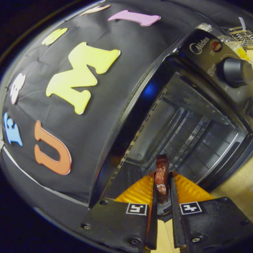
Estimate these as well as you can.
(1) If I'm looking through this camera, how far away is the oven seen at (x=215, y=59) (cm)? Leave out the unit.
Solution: 5.7
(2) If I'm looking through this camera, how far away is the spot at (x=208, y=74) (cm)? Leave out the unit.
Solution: 6.3
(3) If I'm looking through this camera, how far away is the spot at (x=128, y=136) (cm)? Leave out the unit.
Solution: 8.9
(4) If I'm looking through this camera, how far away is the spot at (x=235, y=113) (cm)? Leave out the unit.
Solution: 7.9
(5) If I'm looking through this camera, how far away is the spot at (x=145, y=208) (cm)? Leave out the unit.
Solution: 5.6
